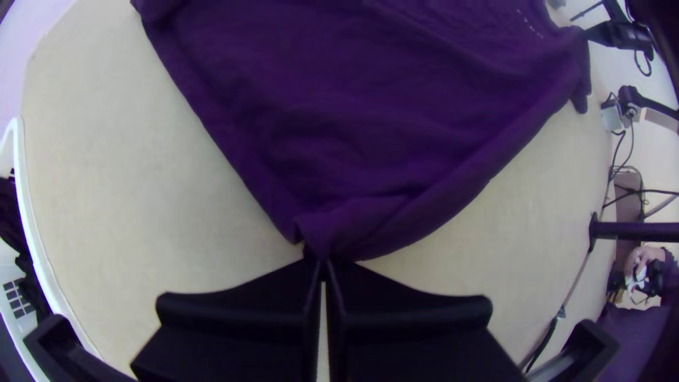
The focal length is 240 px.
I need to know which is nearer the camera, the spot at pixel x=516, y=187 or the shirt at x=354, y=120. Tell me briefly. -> The shirt at x=354, y=120, by the look of it.
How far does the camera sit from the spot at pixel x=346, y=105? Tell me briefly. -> About 14.5 cm from the camera.
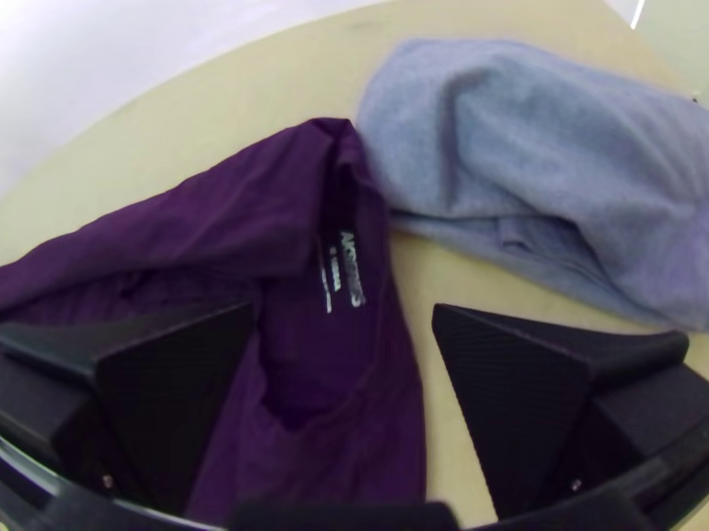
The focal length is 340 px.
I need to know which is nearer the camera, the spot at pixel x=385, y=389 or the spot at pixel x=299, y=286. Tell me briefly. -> The spot at pixel x=385, y=389, by the look of it.
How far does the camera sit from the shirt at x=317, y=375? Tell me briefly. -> About 19.1 cm from the camera.
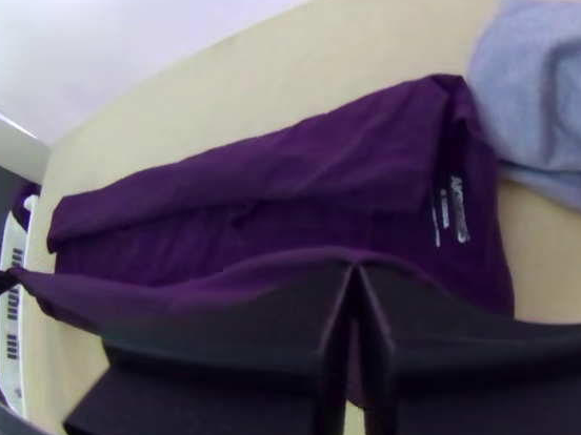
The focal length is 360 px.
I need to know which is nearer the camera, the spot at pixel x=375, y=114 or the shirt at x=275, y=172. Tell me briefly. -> The spot at pixel x=375, y=114, by the look of it.
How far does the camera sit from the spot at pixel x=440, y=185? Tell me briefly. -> About 22.1 cm from the camera.
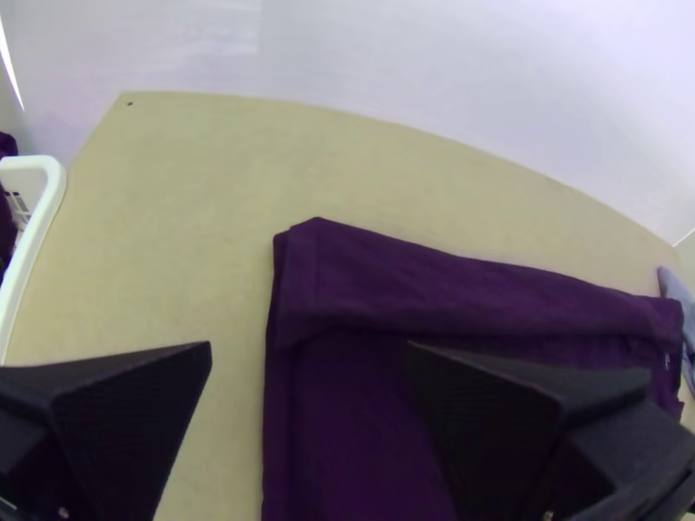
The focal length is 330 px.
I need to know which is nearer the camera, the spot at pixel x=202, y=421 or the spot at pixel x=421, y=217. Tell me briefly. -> The spot at pixel x=202, y=421, by the look of it.
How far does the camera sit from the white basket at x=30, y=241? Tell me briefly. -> About 18.3 cm from the camera.
